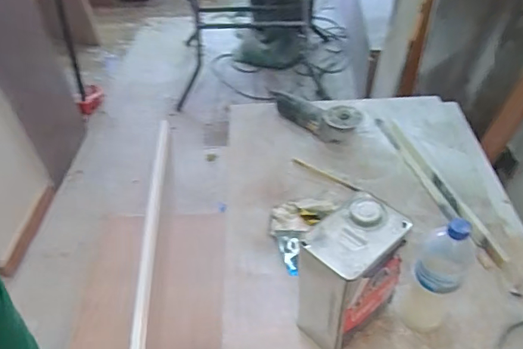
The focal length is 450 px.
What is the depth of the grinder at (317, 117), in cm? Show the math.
Edges: (274, 102), (362, 120)
True size ≈ 23.6 cm
Size in the image = sqrt((362 - 274)^2 + (120 - 102)^2) = 90 px
Depth = focal length * true size / size in the image = 450 * 23.6 / 90 = 118.0 cm
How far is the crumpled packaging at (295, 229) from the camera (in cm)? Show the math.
Edges: (331, 200), (288, 273)
True size ≈ 18.2 cm
Size in the image = sqrt((331 - 288)^2 + (273 - 200)^2) = 85 px
Depth = focal length * true size / size in the image = 450 * 18.2 / 85 = 96.4 cm
